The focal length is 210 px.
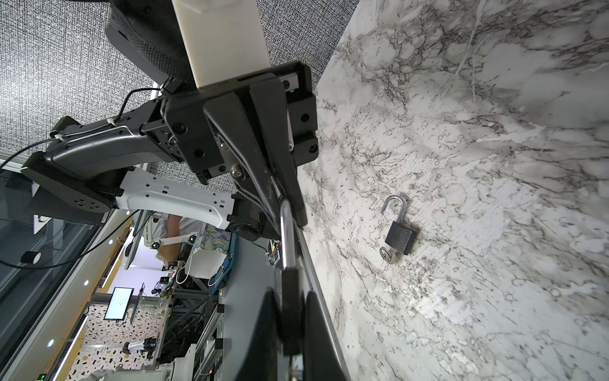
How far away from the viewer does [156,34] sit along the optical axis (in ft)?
0.52

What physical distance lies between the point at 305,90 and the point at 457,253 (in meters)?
0.21

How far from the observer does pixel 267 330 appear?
70mm

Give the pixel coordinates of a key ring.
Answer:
[388, 255]

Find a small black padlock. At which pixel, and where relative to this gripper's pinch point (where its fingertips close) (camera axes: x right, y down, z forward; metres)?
[289, 297], offset (-0.001, -0.011, -0.016)

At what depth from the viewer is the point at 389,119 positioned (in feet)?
1.12

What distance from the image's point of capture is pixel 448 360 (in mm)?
193

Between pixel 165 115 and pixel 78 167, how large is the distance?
0.935 ft

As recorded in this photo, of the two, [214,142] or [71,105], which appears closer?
[214,142]

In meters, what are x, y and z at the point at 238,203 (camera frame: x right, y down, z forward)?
(-0.123, 0.042, 0.455)

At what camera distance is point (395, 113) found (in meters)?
0.33

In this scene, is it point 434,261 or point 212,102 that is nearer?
point 212,102

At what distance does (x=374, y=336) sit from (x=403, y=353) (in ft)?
0.13

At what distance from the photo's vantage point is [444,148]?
251 mm

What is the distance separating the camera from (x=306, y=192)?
50.3 cm

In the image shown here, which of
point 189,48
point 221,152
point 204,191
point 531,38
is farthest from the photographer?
point 204,191

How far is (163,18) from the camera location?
0.518 ft

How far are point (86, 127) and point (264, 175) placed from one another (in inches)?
14.34

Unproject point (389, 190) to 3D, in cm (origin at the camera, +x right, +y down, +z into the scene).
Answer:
(13.3, 1.0, 30.3)
